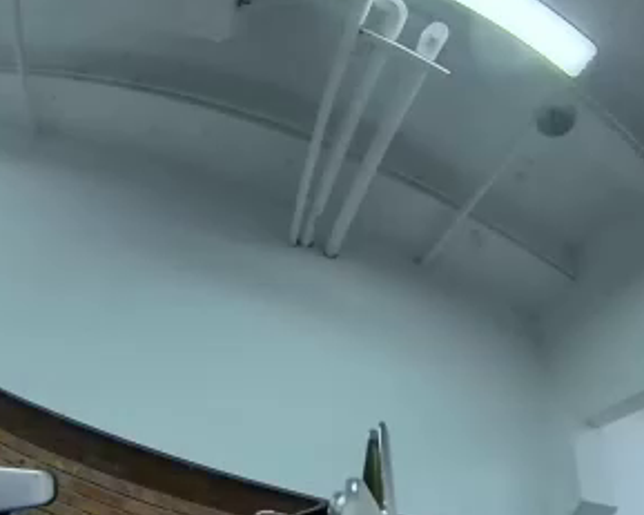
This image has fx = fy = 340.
- camera to the spot at (x=533, y=377) distance pls
Answer in metres.
- The spot at (x=533, y=377) sits about 1.94 m away.
- Measure how much further back the spot at (x=553, y=224) is relative to the spot at (x=589, y=487). Answer in metres.
- by 0.97 m
- Give me the direct distance from the spot at (x=533, y=377) to the spot at (x=589, y=487). Answer in metres.
- It's about 0.84 m.
- Please tell me the depth of the spot at (x=324, y=186) as seen from the camera. Answer in metres.
- The camera is 1.84 m from the spot at (x=324, y=186).
- How far does the camera sit from the spot at (x=451, y=248)? Answer in metres.
- Around 2.28 m.
- How far does the spot at (x=384, y=232) lie from the point of view of this shot? Answer in metres.
- Approximately 2.33 m.
- How far is the spot at (x=605, y=146) from where the picture was taken? Answer in metres.
- It's roughly 1.71 m from the lens.
